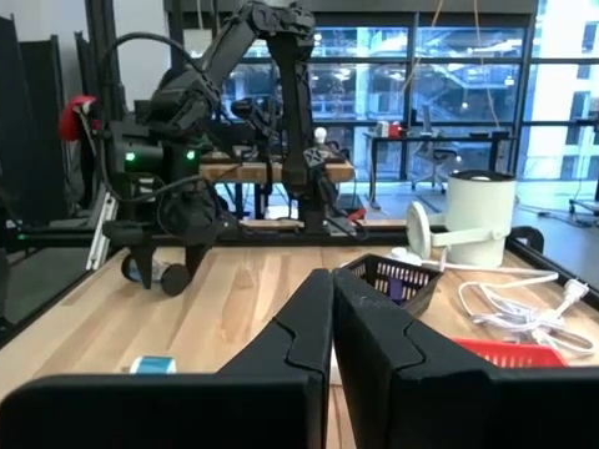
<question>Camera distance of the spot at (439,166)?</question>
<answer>Around 454.2 cm.</answer>
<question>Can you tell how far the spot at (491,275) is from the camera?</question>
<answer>Around 62.0 cm.</answer>
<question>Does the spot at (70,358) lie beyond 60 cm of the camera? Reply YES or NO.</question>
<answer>NO</answer>
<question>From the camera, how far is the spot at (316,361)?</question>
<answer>It's about 6.1 cm away.</answer>
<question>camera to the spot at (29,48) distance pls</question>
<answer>Maybe 320.7 cm.</answer>
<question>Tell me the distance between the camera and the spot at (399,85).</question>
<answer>Close to 442.4 cm.</answer>
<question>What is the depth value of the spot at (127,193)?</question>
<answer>51.0 cm or so.</answer>
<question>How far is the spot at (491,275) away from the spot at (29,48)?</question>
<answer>Best guess: 388.0 cm.</answer>
